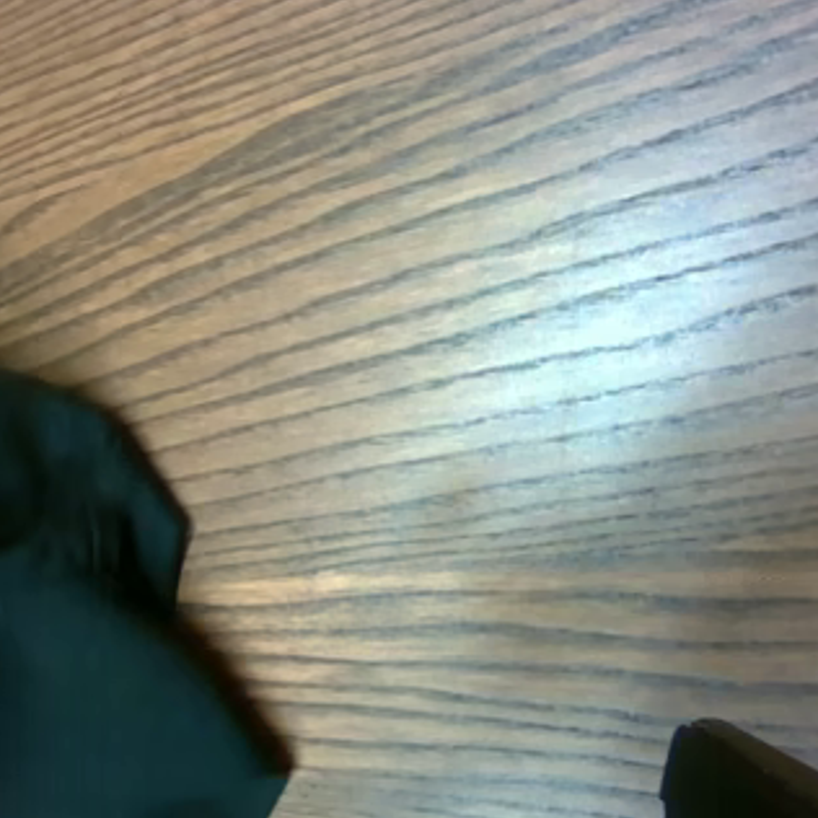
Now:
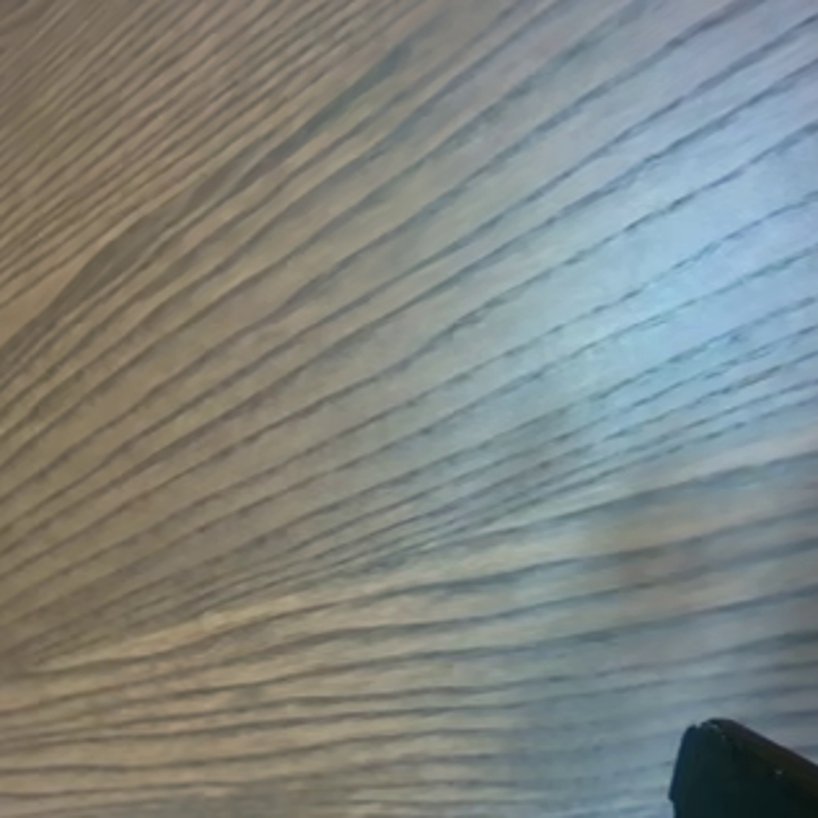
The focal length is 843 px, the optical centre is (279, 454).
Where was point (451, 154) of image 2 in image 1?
[796, 107]
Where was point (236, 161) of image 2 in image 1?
[500, 53]
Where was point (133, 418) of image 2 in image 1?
[278, 328]
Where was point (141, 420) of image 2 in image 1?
[287, 333]
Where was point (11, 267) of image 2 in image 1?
[149, 115]
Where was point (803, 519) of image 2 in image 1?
out of view
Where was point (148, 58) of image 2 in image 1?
out of view
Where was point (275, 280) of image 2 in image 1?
[516, 207]
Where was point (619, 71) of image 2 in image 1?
out of view
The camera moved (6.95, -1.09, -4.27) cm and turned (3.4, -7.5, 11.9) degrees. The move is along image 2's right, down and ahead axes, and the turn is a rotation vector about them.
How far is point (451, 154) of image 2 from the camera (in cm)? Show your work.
Same point in image 1: (796, 107)
Lens distortion: small
Corrected for the turn = (796, 107) rotated by (-3.4, 7.5, -11.9) degrees = (857, 21)
Parallax in x = 857 - 451 = 406 px
Pixels from centre = 857 - 279 = 578 px
Depth = (focal length × move right - pixels from centre × move ahead) / parallax = (843 × 6.95 - 578 × (-4.27)) / 406 = (5858.85 - (-2468.06)) / 406 = 8326.91 / 406 = 20.5 cm
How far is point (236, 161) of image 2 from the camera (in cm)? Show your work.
Same point in image 1: (500, 53)
Lens distortion: small
Corrected for the turn = (500, 53) rotated by (-3.4, 7.5, -11.9) degrees = (529, 51)
Parallax in x = 529 - 236 = 293 px
Pixels from centre = 529 - 279 = 250 px
Depth = (focal length × move right - pixels from centre × move ahead) / parallax = (843 × 6.95 - 250 × (-4.27)) / 293 = (5858.85 - (-1067.5)) / 293 = 6926.35 / 293 = 23.6 cm
